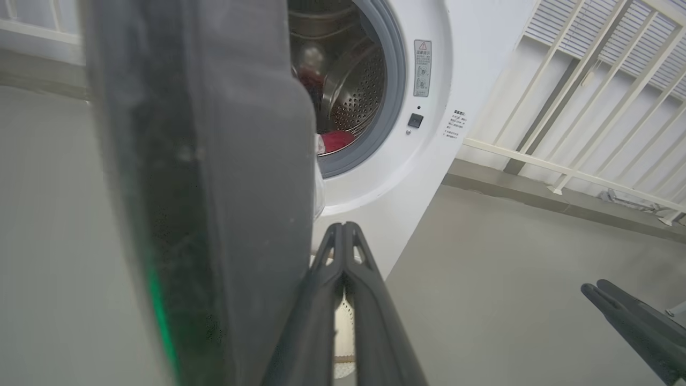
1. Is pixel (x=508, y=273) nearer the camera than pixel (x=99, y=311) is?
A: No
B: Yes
A
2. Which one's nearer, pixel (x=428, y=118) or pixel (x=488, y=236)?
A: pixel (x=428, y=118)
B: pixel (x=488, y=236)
A
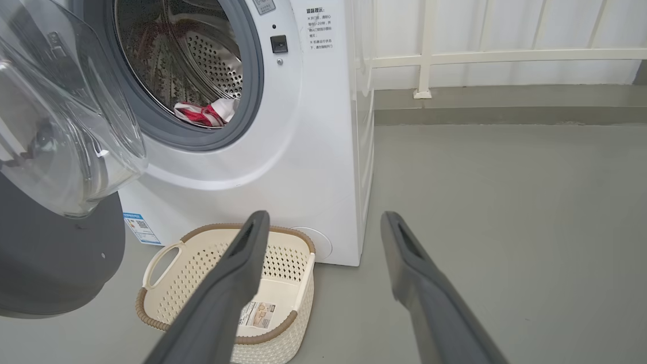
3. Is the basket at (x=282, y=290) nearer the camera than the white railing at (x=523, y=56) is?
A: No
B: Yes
B
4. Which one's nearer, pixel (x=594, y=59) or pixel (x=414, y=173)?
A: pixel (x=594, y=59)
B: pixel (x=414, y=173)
B
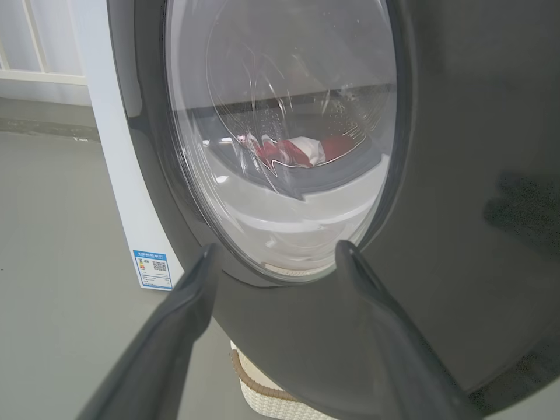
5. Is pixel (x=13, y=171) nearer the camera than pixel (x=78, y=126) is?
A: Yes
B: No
A
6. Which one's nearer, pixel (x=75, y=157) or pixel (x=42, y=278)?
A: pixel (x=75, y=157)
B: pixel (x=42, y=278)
B
